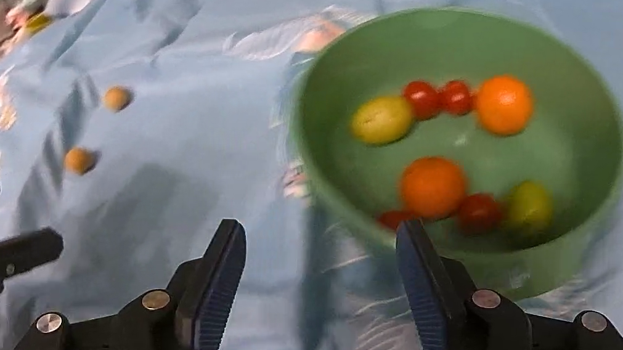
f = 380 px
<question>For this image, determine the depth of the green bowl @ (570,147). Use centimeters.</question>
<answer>22.8 cm</answer>
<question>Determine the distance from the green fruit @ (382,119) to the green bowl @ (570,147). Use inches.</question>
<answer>5.5 in</answer>
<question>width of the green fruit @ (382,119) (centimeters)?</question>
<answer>3.4 cm</answer>
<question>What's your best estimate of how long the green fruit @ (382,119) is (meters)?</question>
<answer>0.047 m</answer>
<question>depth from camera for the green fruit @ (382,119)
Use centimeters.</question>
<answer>26.9 cm</answer>
